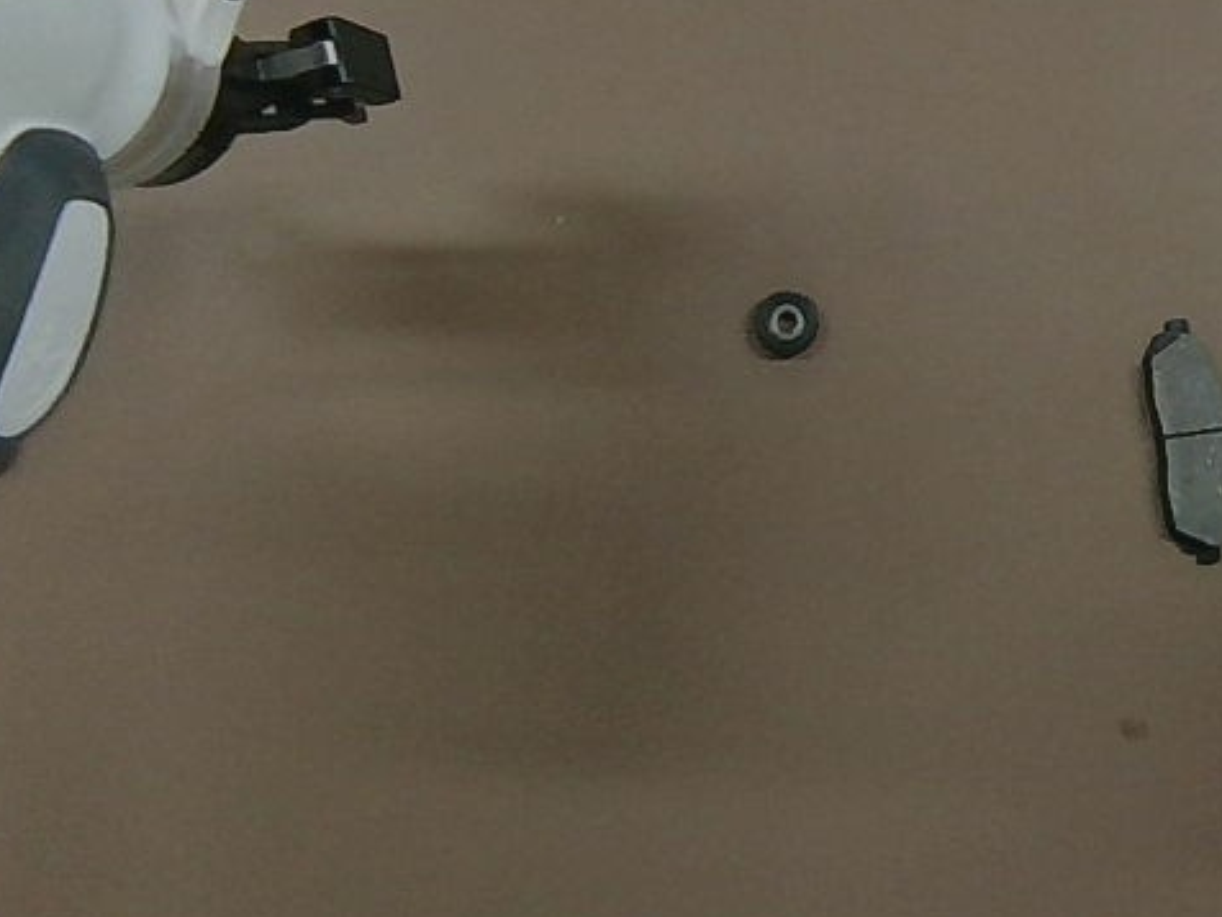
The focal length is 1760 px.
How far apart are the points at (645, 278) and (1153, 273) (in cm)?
25.5
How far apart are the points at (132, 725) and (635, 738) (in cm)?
24.1
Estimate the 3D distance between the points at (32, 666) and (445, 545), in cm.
20.3
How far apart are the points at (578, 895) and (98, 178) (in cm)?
46.9
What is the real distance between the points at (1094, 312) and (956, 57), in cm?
14.6
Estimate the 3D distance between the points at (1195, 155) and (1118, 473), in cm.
16.5
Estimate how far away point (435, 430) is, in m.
0.863
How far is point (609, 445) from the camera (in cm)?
86.2
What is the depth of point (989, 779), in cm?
84.8
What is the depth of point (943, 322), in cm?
87.5
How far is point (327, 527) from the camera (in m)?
0.856
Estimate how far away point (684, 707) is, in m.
0.851
